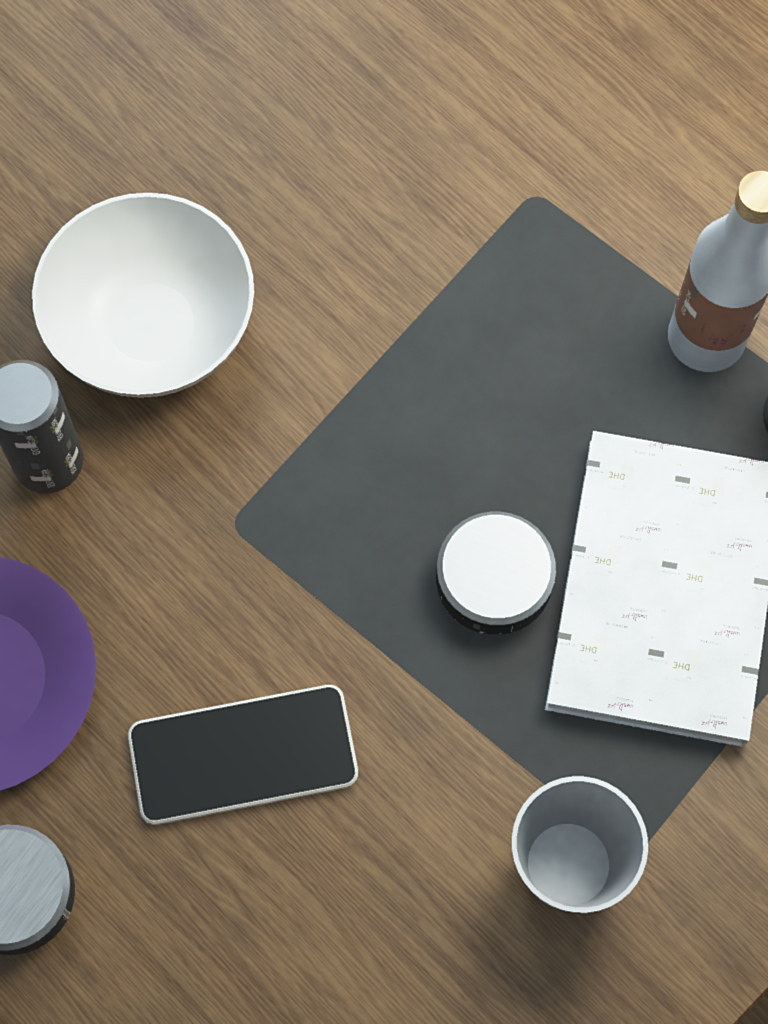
Prompt: Measure how far the book at (x=665, y=591) and the can at (x=37, y=428) are from each other.
Response: 1.5 feet

Prompt: Work out how far the cup at (x=579, y=844) is from the camera's viewpoint.
Response: 4.6 feet

Prompt: So how far is the bowl at (x=143, y=294) from the point at (x=597, y=604)?
Response: 1.4 feet

Prompt: How far does the cup at (x=579, y=844) sit from the point at (x=27, y=382)?
Response: 1.6 feet

